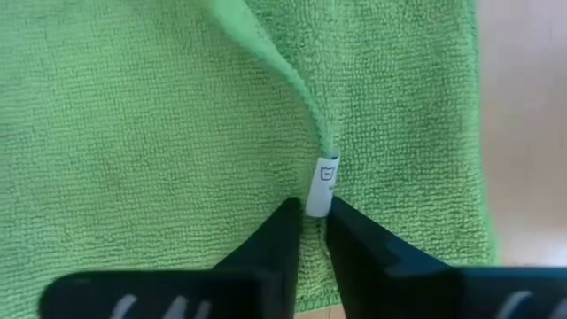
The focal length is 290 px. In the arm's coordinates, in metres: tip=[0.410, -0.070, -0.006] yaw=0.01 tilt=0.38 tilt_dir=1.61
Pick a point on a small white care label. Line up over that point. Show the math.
Small white care label: pixel (325, 184)
Spot straight below the gripper: (312, 209)
Error right in the picture ≈ 0.002 m
Error up in the picture ≈ 0.011 m
Picture right, in the arm's axes = (cos(yaw), sin(yaw)) = (cos(0.01), sin(0.01)) = (1.000, 0.010)
Picture up, in the arm's axes = (-sin(yaw), cos(yaw)) = (-0.010, 1.000)
Move = error right × picture right + error up × picture up = 0.002 × (1.000, 0.010) + 0.011 × (-0.010, 1.000) = (0.002, 0.011) m
New position = tip + move = (0.410, -0.070) + (0.002, 0.011) = (0.412, -0.059) m
Distance to move = √(0.002² + 0.011²) = 0.011 m
Lined up already (within 0.02 m)? 0.011 < 0.02, so yes
